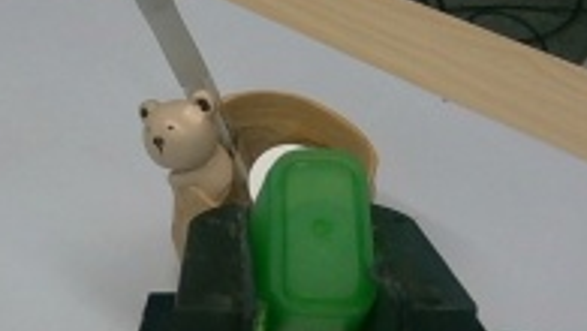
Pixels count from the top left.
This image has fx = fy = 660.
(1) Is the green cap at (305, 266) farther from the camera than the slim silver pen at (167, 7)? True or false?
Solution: False.
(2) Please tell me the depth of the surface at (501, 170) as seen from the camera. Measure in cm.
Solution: 34.8 centimetres.
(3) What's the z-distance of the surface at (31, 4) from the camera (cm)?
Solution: 45.6 centimetres.
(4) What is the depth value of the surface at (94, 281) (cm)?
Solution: 30.1 centimetres.
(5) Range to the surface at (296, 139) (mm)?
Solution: 280 millimetres.
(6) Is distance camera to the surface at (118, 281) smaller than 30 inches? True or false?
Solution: True.
